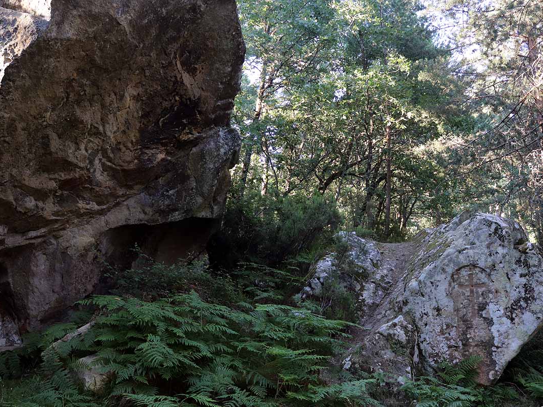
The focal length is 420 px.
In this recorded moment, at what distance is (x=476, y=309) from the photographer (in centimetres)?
524

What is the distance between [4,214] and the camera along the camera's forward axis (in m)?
5.03

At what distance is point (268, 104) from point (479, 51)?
19.4 feet

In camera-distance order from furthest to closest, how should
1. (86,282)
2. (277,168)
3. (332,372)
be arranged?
(277,168) → (86,282) → (332,372)

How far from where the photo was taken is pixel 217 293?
5.92 meters

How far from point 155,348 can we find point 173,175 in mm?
3548

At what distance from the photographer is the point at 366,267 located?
285 inches

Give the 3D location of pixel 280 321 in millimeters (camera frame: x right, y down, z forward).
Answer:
(103, 1309, 4686)

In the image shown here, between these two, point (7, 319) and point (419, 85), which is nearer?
point (7, 319)

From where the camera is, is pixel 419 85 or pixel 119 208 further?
pixel 419 85

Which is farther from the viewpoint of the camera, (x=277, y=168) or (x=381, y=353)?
(x=277, y=168)

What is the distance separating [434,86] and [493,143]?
2.41 meters

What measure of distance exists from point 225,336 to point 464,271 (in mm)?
3189

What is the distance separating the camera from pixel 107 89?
5.44 m

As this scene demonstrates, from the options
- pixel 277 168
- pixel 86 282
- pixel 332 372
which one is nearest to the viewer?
pixel 332 372

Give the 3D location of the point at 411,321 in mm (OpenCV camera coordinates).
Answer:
(1779, 1504, 5335)

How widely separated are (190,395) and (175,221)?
379 cm

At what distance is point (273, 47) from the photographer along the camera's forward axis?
11931 millimetres

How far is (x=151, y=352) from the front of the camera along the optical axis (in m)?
3.53

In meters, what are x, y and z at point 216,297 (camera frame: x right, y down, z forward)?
(-0.76, 1.31, 5.89)

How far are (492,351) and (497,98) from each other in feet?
25.1

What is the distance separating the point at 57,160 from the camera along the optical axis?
5.24 metres

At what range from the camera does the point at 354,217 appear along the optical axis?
41.0ft
